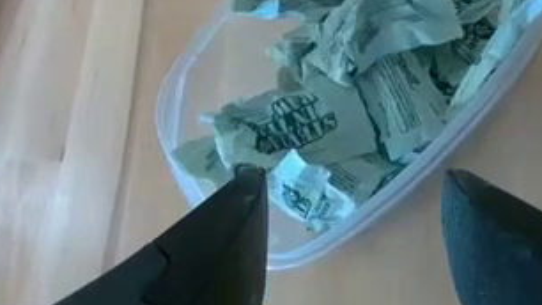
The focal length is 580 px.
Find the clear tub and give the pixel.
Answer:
(185, 116)

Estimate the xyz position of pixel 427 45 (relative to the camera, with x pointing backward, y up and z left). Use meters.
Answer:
(-0.200, 0.038, -0.056)

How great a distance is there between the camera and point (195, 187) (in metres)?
0.204

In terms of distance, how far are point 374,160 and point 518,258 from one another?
0.388 ft

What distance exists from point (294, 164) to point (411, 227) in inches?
2.41

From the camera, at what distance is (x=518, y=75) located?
205 millimetres

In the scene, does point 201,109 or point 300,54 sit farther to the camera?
point 201,109

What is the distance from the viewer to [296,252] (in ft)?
0.589

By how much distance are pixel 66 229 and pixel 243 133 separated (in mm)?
138

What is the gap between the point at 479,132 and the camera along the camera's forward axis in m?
0.207

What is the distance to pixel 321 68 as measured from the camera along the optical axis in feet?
0.609

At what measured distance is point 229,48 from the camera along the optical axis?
0.266m

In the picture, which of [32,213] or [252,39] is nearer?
[252,39]

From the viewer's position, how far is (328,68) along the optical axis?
185 millimetres

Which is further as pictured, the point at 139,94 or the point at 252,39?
the point at 139,94

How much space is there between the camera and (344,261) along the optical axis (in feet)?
0.726

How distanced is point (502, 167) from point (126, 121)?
0.572ft

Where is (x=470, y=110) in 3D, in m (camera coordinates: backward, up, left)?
(-0.165, 0.012, -0.059)
